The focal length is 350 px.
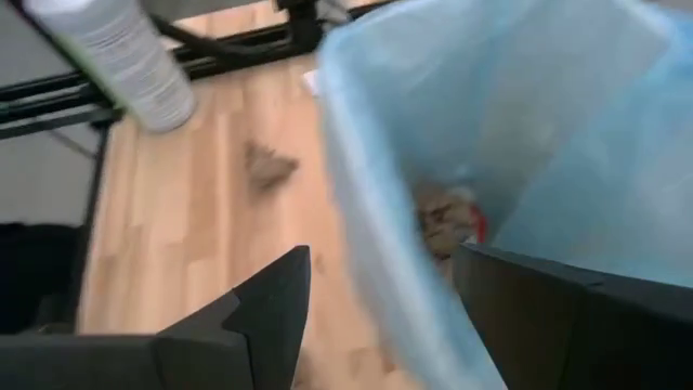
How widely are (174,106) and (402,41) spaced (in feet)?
1.487

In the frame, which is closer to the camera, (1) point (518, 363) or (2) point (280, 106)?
(1) point (518, 363)

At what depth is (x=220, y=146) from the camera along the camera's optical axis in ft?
1.804

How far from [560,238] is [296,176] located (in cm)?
34.7

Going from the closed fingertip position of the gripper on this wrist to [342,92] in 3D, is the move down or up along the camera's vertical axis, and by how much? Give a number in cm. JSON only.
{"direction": "up", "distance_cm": 7.4}

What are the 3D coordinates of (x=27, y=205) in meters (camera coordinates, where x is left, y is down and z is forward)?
(0.490, 0.013, 0.532)

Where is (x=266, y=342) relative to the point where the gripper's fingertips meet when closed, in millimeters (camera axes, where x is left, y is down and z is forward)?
(27, 11, -37)

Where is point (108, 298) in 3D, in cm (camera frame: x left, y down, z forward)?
(30.9, 13.1, 44.9)

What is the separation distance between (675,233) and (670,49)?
96 mm

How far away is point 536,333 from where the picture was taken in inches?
2.49

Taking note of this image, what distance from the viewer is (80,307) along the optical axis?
44.7 cm

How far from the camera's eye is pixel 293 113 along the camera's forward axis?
0.568m

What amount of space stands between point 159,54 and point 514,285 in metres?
0.565

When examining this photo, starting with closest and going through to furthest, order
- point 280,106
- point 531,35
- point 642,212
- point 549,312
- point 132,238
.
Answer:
point 549,312 < point 642,212 < point 531,35 < point 132,238 < point 280,106

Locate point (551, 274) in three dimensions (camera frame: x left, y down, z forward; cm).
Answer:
(-3.8, 1.4, 6.4)

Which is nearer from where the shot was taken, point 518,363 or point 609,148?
point 518,363

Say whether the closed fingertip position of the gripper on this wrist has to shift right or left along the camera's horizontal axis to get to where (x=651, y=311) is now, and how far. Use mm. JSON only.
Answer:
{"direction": "right", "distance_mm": 28}

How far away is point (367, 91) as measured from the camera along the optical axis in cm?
22.2

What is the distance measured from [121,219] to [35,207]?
5.96 inches

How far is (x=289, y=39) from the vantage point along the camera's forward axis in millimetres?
621

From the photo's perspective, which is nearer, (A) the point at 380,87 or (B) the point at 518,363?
(B) the point at 518,363

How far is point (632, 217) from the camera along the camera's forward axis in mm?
192

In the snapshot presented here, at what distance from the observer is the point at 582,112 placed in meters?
0.236

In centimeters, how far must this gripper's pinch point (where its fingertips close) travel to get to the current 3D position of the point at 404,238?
4.2

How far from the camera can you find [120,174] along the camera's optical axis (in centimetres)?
54.3

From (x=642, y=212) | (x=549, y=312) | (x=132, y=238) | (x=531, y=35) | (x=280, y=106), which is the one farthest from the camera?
(x=280, y=106)

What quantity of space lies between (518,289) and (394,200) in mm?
89
